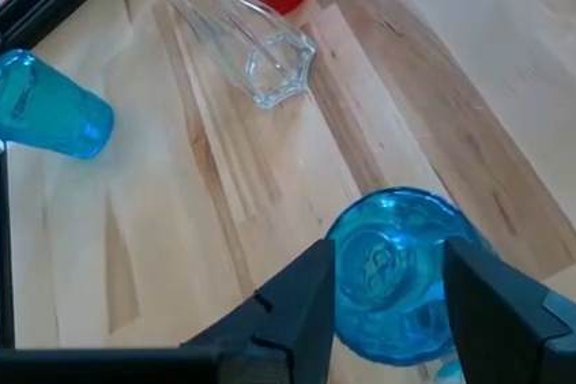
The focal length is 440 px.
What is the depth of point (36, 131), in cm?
33.7
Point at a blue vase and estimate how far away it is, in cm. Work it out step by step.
Pixel: (36, 110)
Endpoints: (24, 143), (43, 62)
Apparent size = √((43 − 24)² + (143 − 62)²) = 83 px
Real size ≈ 6.4 cm
Distance = focal length × real size ÷ apparent size = 440 × 6.4 ÷ 83 = 33.9 cm
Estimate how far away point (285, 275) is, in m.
0.08
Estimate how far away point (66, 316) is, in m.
0.34
